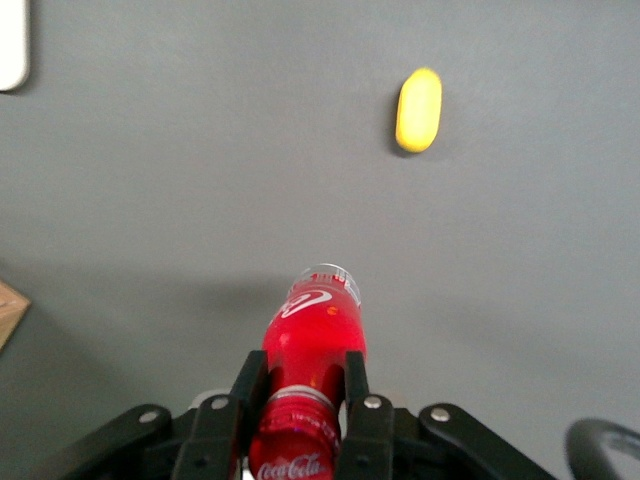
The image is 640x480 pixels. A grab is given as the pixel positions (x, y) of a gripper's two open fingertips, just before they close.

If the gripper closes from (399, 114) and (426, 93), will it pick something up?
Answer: No

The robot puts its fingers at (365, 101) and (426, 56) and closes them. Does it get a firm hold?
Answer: No

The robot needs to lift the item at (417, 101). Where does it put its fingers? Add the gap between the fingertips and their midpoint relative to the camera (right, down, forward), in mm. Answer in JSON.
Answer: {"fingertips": [[386, 110], [443, 114]], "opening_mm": 65, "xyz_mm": [103, -146, 439]}

